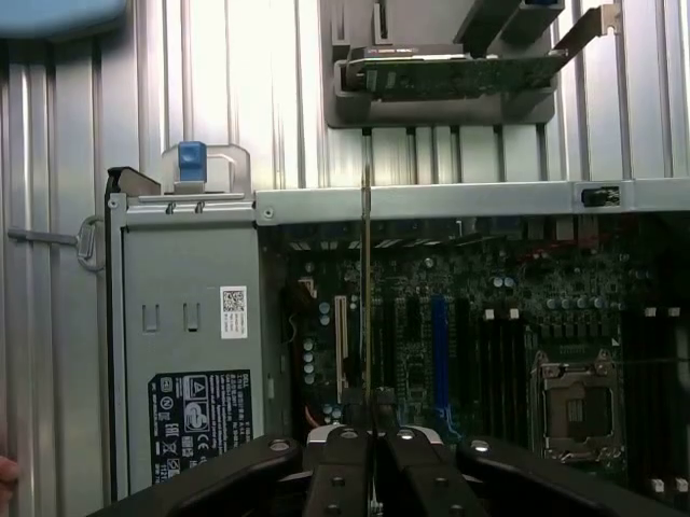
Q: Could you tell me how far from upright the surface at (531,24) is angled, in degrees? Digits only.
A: 5
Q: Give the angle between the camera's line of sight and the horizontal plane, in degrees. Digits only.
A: 87
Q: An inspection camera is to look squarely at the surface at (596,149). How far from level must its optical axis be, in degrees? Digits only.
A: 90
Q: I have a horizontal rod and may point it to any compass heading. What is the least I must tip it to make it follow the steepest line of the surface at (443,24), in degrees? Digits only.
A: 0
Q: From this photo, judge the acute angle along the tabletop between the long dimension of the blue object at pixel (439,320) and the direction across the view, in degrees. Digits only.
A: 90
